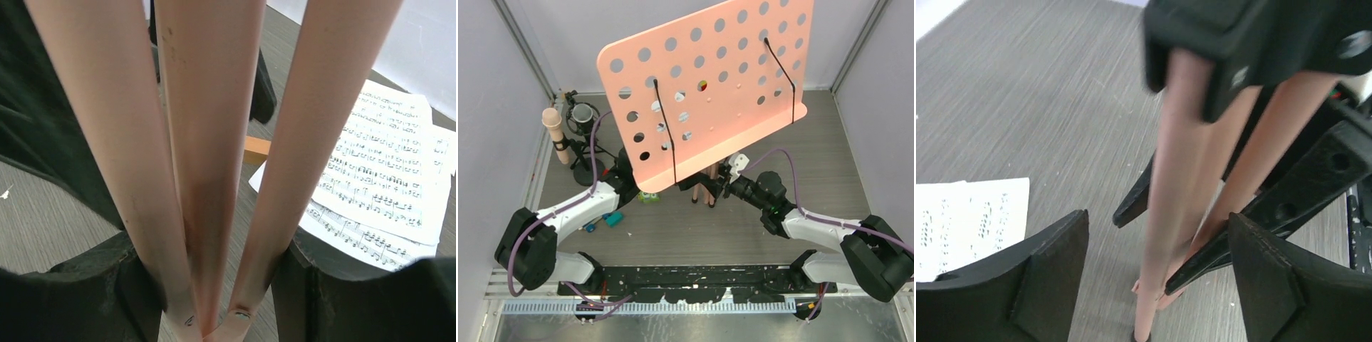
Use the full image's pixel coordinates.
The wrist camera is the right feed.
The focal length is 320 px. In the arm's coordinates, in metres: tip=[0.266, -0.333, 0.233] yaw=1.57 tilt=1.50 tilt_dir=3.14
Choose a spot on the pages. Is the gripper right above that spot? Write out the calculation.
Pages: at (931, 229)
Spot straight below the gripper: (1149, 321)
Gap right in the image ≈ -0.244 m
Gap up in the image ≈ 0.089 m
Image right, in the arm's axes = (cos(yaw), sin(yaw)) = (cos(1.57), sin(1.57)) = (0.001, 1.000)
Image up, in the arm's axes = (-sin(yaw), cos(yaw)) = (-1.000, 0.001)
Move = gap right × image right + gap up × image up = -0.244 × (0.001, 1.000) + 0.089 × (-1.000, 0.001) = (-0.089, -0.244) m
Target = tip + move = (0.266, -0.333) + (-0.089, -0.244) = (0.177, -0.577) m
Length of the move = √((-0.089)² + (-0.244)²) = 0.260 m
Lined up (within 0.02 m)? 0.260 ≥ 0.02, so no
